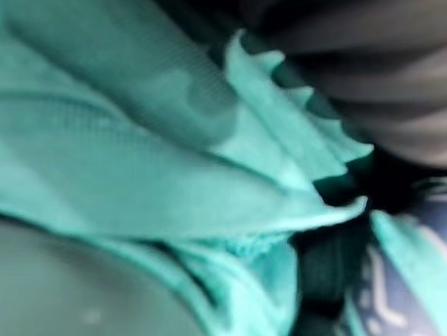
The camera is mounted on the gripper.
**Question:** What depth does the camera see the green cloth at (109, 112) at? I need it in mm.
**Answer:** 69

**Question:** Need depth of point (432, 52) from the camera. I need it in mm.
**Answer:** 63

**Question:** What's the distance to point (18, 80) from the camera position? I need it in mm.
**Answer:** 64

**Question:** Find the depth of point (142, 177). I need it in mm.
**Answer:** 69

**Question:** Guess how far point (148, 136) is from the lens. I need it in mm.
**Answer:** 71

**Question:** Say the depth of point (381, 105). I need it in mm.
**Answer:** 77

